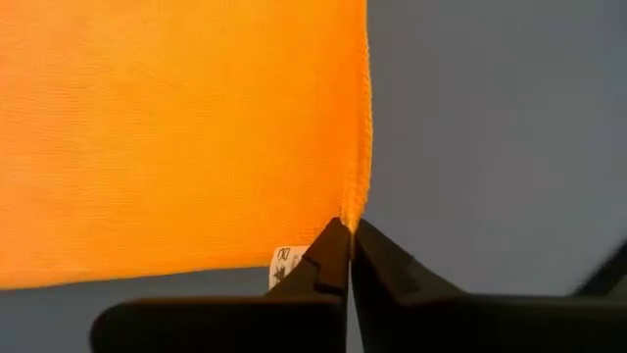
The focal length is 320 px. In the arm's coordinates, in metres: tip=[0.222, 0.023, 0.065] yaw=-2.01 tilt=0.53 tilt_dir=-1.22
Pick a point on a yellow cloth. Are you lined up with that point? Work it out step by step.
Yellow cloth: at (186, 103)
Spot straight below the gripper: (288, 214)
Error right in the picture ≈ -0.050 m
Error up in the picture ≈ 0.055 m
Picture right, in the arm's axes = (cos(yaw), sin(yaw)) = (cos(-2.01), sin(-2.01)) = (-0.425, -0.905)
Picture up, in the arm's axes = (-sin(yaw), cos(yaw)) = (0.905, -0.425)
Move = error right * picture right + error up * picture up = -0.050 * (-0.425, -0.905) + 0.055 * (0.905, -0.425) = (0.071, 0.022) m
New position = tip + move = (0.222, 0.023) + (0.071, 0.022) = (0.293, 0.045) m
Distance to move = sqrt(0.071^2 + 0.022^2) = 0.074 m
Lined up (within 0.02 m)? 0.074 >= 0.02, so no
